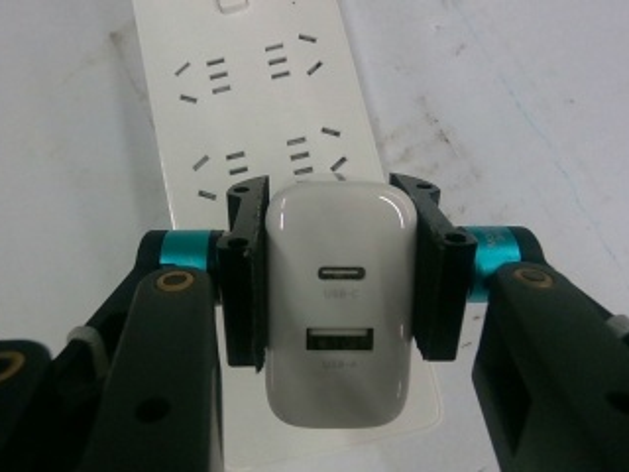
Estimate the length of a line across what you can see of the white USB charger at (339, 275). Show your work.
Physical size ~ 5.8 cm
Edge pixels: (334, 426), (343, 181)
Size in the image = sqrt((343 - 334)**2 + (426 - 181)**2) = 245 px
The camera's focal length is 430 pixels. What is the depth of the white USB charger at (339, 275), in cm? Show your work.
Depth = focal length * physical size / size in the image = 430 * 5.8 / 245 = 10.2 cm
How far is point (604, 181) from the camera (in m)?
0.186
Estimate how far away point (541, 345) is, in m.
0.061
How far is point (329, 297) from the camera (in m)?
0.097
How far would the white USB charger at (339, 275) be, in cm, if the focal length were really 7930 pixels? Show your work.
Depth = focal length * physical size / size in the image = 7930 * 5.8 / 245 = 187.7 cm
